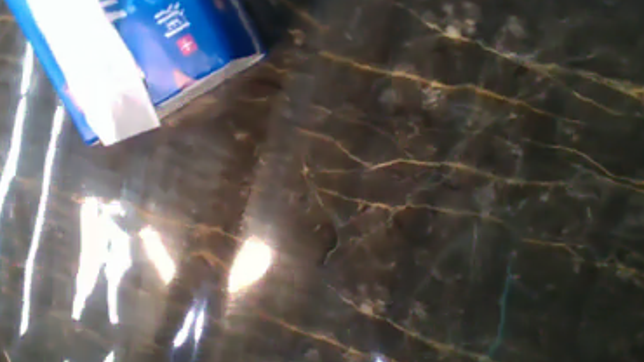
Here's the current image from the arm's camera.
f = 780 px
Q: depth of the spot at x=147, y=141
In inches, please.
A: 16.8 inches.
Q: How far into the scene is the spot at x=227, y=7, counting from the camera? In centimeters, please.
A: 36.9 centimeters.
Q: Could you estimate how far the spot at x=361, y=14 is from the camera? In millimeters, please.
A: 375 millimeters.
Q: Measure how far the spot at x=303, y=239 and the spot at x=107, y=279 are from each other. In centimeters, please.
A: 12.7 centimeters.
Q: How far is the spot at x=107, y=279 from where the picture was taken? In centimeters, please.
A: 45.7 centimeters.
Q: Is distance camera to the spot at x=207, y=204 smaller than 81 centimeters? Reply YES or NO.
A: YES.
